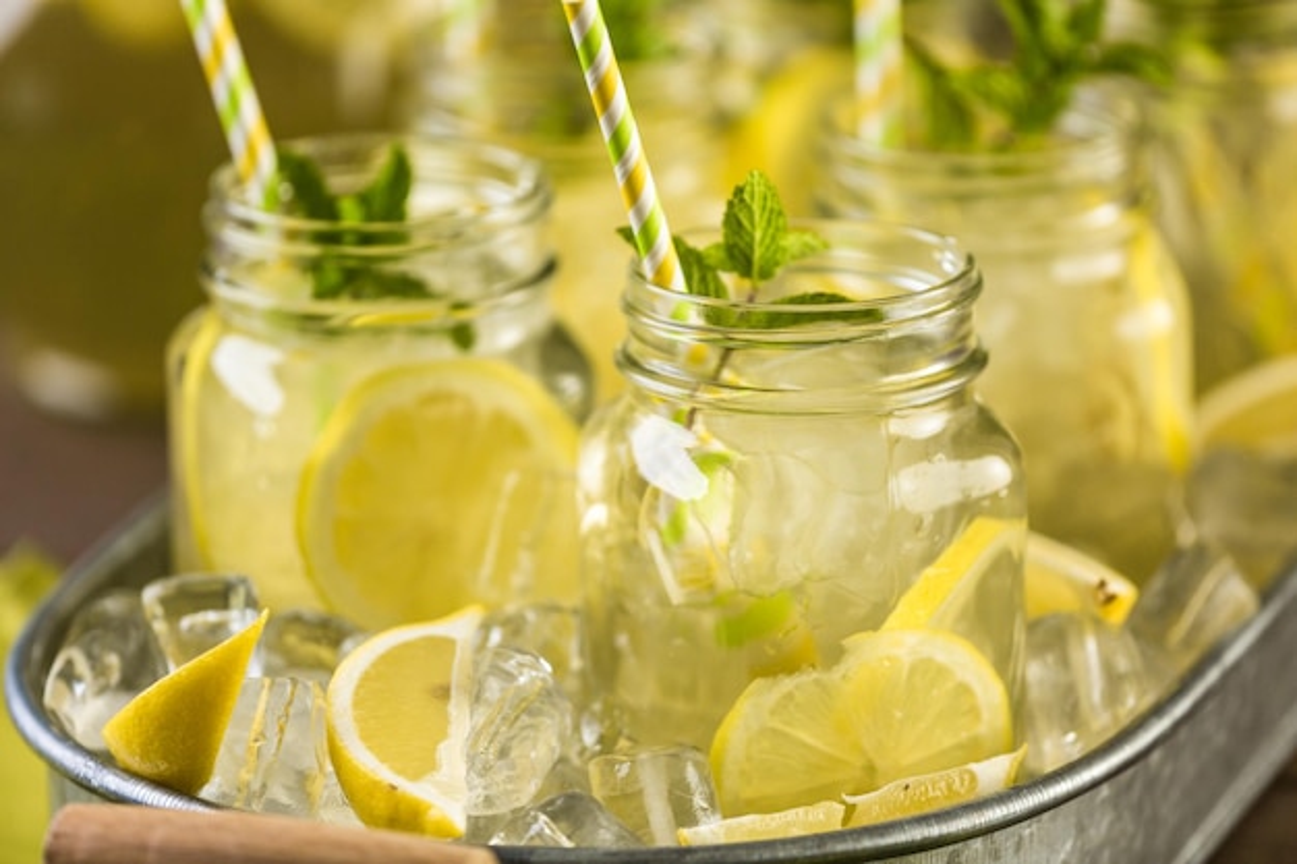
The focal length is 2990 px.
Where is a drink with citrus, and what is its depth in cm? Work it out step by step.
Position in the image: (804, 516)
Endpoints: (798, 802), (817, 224)
Apparent span = √((817 − 798)² + (802 − 224)²) = 578 px
Real span ≈ 11.2 cm
Distance = focal length × real span ÷ apparent span = 2990 × 11.2 ÷ 578 = 57.9 cm
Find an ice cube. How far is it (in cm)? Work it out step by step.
Position in the image: (514, 730)
Endpoints: (500, 813), (525, 651)
Apparent span = √((525 − 500)² + (813 − 651)²) = 164 px
Real span ≈ 3.1 cm
Distance = focal length × real span ÷ apparent span = 2990 × 3.1 ÷ 164 = 56.5 cm
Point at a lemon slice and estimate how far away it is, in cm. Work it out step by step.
Position in the image: (860, 722)
Endpoints: (711, 767), (1001, 682)
Apparent span = √((1001 − 711)² + (767 − 682)²) = 302 px
Real span ≈ 5.8 cm
Distance = focal length × real span ÷ apparent span = 2990 × 5.8 ÷ 302 = 57.4 cm
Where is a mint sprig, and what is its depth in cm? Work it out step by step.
Position in the image: (755, 262)
Endpoints: (622, 226), (875, 315)
Apparent span = √((875 − 622)² + (315 − 226)²) = 268 px
Real span ≈ 5.4 cm
Distance = focal length × real span ÷ apparent span = 2990 × 5.4 ÷ 268 = 60.2 cm
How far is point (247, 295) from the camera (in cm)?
64.9
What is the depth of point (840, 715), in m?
0.57
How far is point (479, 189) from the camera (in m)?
0.69
